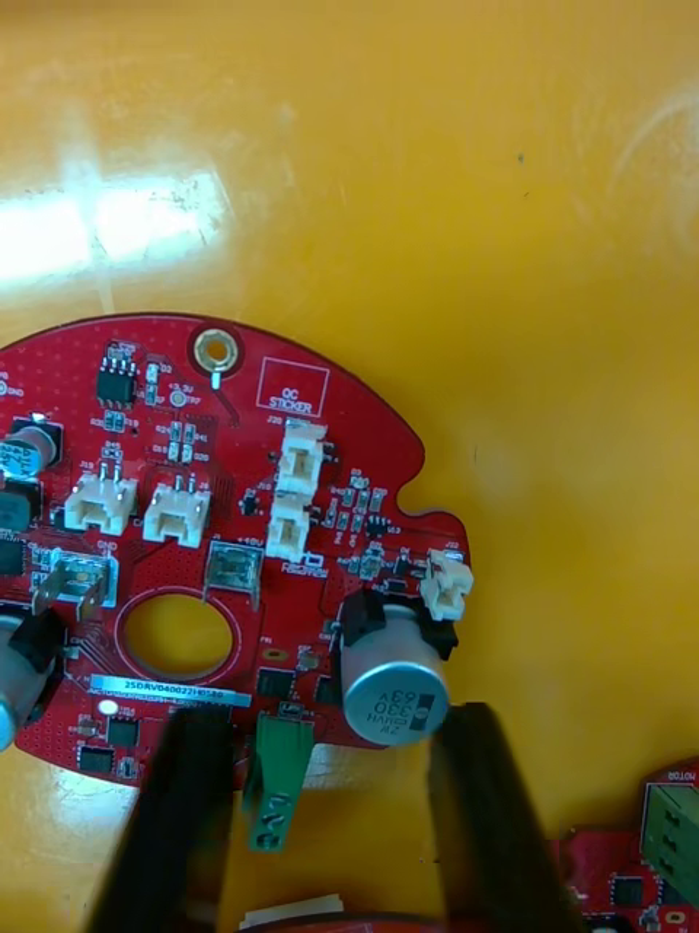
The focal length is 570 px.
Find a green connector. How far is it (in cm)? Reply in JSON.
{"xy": [280, 760], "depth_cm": 9.4}
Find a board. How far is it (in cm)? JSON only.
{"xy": [159, 406], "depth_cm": 8.1}
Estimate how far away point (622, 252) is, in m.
0.096
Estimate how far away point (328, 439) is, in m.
0.084
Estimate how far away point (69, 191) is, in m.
0.086
